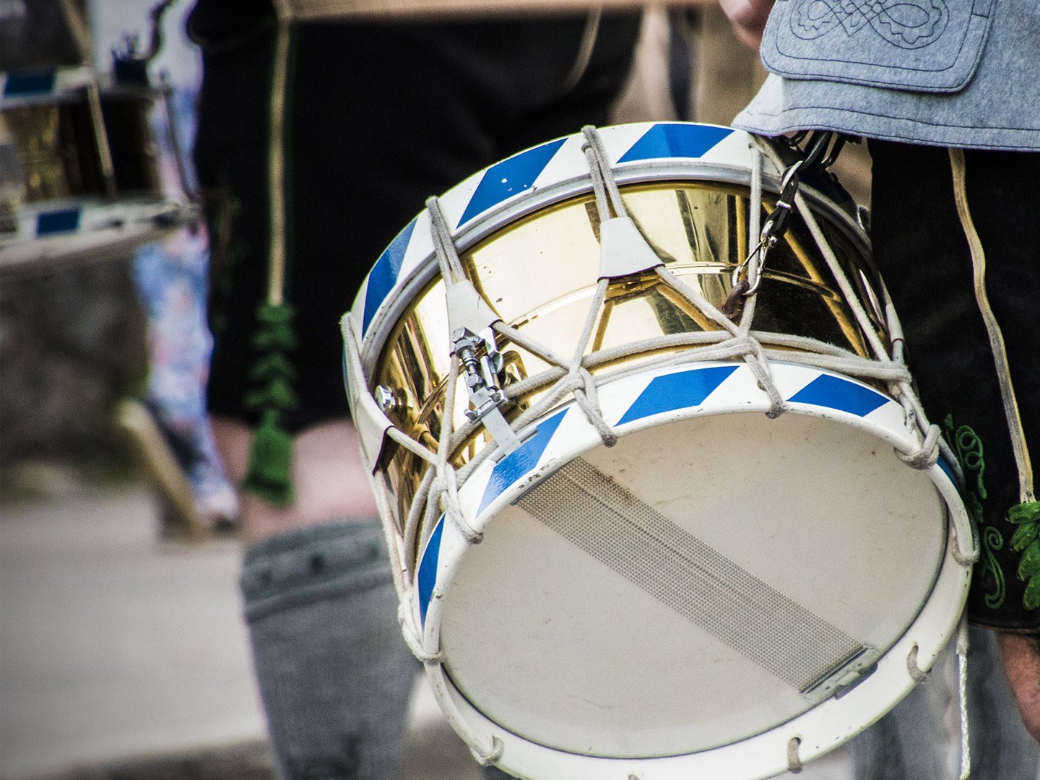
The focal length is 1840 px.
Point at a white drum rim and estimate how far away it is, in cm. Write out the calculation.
Position in the image: (577, 189)
Opposite edges: (361, 289), (773, 159)
Size in pixels = sqrt((773 - 361)**2 + (289 - 159)**2) = 432 px
True size ~ 29.3 cm
Distance = focal length * true size / size in pixels = 1840 * 29.3 / 432 = 124.8 cm
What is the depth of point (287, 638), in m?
1.54
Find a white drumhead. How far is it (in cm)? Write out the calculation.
Position in the image: (693, 585)
Opposite edges: (444, 664), (943, 501)
Size in pixels = sqrt((943 - 444)**2 + (664 - 501)**2) = 525 px
True size ~ 36.0 cm
Distance = focal length * true size / size in pixels = 1840 * 36.0 / 525 = 126.2 cm
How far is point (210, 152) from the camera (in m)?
1.59
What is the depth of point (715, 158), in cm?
125.1
